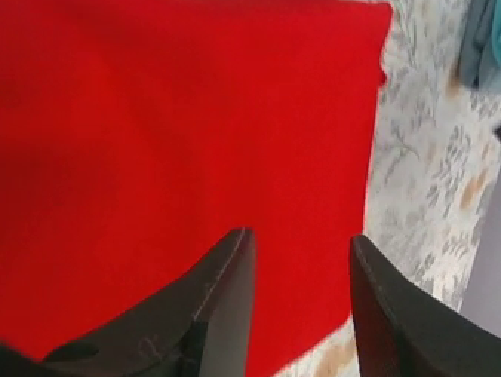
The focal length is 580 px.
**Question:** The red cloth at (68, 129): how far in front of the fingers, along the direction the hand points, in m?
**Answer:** 0.046 m

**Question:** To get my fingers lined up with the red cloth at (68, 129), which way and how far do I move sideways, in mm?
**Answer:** left by 73 mm

